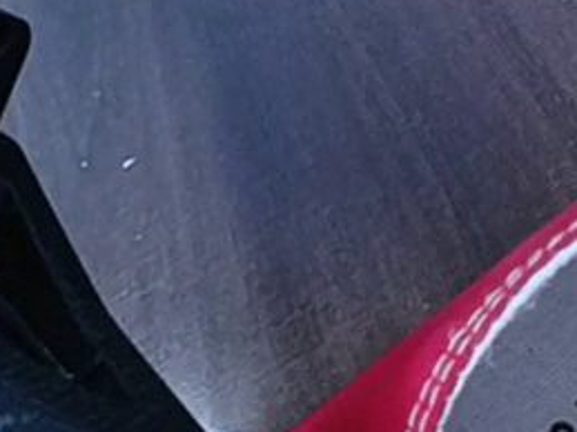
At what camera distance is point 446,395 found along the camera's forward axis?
0.102m

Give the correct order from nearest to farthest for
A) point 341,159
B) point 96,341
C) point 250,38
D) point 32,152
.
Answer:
1. point 96,341
2. point 341,159
3. point 250,38
4. point 32,152

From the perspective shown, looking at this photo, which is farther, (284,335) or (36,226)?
(284,335)

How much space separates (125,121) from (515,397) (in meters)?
0.166

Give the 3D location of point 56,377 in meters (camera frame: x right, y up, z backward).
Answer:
(-0.029, -0.020, -0.091)

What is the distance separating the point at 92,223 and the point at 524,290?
0.173 metres

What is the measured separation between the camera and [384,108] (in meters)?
0.200

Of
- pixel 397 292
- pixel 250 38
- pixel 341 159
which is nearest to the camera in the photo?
pixel 397 292

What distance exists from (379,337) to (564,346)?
5.2 cm

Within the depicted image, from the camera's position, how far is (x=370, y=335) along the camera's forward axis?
17.8cm

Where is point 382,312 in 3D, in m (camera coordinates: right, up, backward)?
(0.022, -0.023, -0.178)

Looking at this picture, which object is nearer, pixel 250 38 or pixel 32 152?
pixel 250 38

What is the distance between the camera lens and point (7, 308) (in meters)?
0.117

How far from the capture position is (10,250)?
0.388ft

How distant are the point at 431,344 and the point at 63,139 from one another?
0.195 m

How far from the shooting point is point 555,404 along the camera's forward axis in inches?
5.22

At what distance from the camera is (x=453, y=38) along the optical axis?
0.196 metres

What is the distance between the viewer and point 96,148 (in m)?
0.255

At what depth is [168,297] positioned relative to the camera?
21.4 centimetres

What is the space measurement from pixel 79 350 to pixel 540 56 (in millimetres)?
133

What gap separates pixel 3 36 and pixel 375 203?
3.99 inches

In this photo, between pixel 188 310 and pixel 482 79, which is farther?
pixel 188 310

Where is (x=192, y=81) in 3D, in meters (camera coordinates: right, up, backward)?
(-0.031, 0.044, -0.242)
